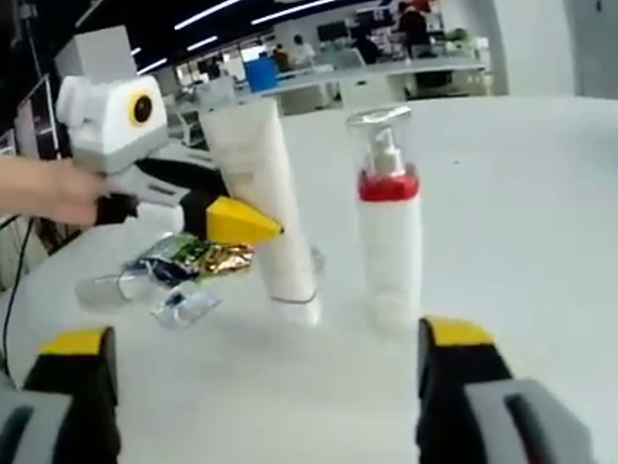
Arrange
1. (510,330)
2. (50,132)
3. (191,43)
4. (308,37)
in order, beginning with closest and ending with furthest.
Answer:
(510,330) < (50,132) < (191,43) < (308,37)

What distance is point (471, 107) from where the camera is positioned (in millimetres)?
759

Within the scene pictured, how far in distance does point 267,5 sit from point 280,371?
5990 millimetres

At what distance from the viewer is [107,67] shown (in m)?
3.386

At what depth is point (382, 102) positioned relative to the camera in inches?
84.98

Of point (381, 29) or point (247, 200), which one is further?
point (381, 29)

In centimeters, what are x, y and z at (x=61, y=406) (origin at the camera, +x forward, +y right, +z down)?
(4.9, -5.9, 4.8)

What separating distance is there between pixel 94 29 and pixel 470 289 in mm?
5463

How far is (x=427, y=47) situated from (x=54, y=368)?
3858 millimetres

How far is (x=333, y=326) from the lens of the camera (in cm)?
25.3

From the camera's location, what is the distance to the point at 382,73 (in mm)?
2049

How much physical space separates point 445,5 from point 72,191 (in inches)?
234.01

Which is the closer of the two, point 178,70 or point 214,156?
point 214,156

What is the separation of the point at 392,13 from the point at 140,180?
5.134m

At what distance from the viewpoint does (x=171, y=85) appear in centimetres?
458.4

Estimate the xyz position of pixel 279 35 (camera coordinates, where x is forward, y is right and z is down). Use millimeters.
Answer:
(4809, -461, -3623)

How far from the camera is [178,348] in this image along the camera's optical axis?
254 millimetres

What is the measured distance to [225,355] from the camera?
24.3 cm

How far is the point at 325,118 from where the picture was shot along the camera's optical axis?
956 mm

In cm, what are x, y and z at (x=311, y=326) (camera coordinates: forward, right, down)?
(25.8, 0.3, 8.2)

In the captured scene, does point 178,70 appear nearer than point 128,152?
No

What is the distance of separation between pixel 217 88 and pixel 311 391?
3243 mm

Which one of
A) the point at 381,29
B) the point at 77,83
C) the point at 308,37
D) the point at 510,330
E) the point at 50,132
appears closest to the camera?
the point at 77,83
